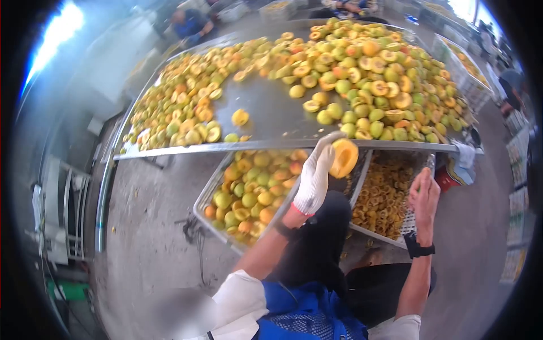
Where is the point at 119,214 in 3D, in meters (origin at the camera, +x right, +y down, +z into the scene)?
(-1.729, 0.477, 1.272)

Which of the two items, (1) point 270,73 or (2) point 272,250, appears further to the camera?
(1) point 270,73

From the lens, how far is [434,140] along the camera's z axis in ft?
1.577

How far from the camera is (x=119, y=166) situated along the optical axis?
1.508m

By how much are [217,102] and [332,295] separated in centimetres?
95.5

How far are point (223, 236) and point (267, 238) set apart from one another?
443 millimetres

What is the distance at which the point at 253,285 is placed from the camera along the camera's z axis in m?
0.317

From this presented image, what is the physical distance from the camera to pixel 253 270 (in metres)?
0.345

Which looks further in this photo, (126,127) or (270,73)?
(126,127)

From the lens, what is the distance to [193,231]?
1.014m

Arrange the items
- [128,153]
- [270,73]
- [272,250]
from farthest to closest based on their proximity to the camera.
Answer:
[128,153]
[270,73]
[272,250]

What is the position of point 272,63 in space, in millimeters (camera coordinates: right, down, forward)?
(-19, -553, 770)

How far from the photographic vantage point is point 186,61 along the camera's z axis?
0.998 m

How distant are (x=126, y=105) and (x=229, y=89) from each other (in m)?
2.459

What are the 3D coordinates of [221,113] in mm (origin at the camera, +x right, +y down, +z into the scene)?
(-261, -273, 770)

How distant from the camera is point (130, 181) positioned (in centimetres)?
135.5

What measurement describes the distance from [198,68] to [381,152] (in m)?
1.220

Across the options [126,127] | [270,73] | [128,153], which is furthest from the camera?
[126,127]

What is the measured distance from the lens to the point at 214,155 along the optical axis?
1154 mm

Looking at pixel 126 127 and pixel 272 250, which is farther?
pixel 126 127

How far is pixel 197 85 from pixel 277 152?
23.18 inches

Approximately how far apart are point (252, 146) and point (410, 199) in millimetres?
549

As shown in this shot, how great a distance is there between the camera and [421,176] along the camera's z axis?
0.260m
